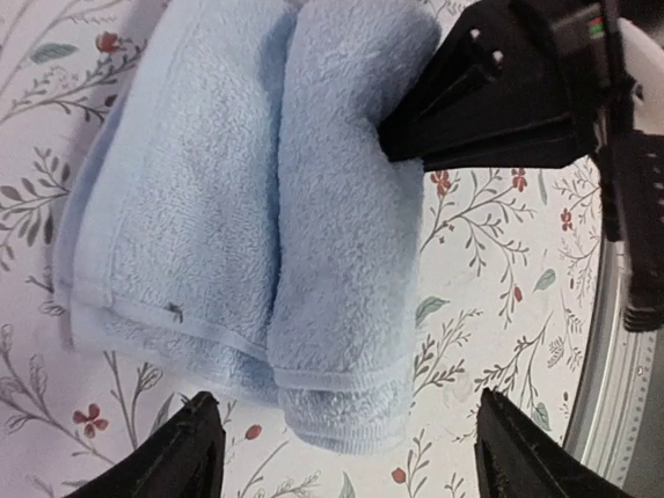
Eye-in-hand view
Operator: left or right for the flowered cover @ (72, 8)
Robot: With the gripper as reference, the flowered cover @ (72, 8) sits to the left.
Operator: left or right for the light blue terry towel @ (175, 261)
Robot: With the gripper as reference, the light blue terry towel @ (175, 261) sits to the left.
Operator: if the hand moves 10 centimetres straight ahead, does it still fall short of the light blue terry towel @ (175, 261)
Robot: No
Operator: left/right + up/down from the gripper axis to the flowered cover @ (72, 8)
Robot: The sideways and vertical offset from the gripper's axis to the flowered cover @ (72, 8) is 13.1 centimetres to the left and 11.6 centimetres up.
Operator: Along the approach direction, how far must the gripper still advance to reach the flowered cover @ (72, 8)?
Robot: The axial distance from the jaws to the flowered cover @ (72, 8) is 10.3 centimetres.
